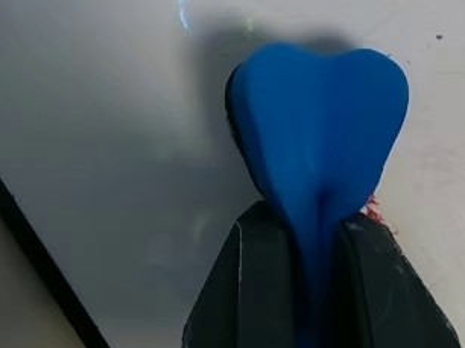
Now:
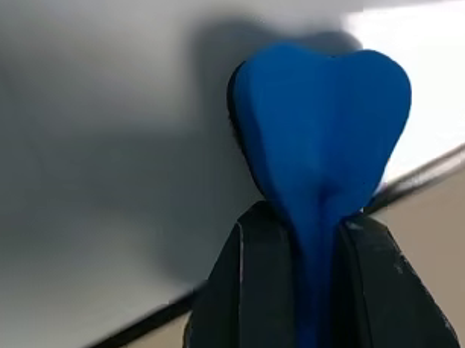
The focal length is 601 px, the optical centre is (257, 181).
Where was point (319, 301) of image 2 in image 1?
moved
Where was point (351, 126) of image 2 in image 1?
moved
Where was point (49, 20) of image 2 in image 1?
out of view
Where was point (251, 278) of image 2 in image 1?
on the gripper
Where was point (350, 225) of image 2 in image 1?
on the gripper
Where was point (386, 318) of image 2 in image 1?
on the gripper
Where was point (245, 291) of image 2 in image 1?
on the gripper
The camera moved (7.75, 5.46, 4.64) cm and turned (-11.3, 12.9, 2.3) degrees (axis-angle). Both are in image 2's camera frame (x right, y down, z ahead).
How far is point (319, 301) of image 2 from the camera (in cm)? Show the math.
In image 1: it moved, so can't triangulate
Depth ~ 11.0 cm
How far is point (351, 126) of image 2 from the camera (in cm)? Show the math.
In image 1: it moved, so can't triangulate
Depth ~ 11.5 cm
